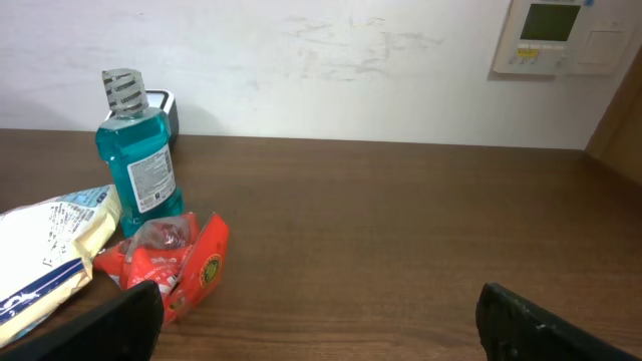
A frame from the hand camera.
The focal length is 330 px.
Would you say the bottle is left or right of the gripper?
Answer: left
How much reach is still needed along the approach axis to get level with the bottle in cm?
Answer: 21.6
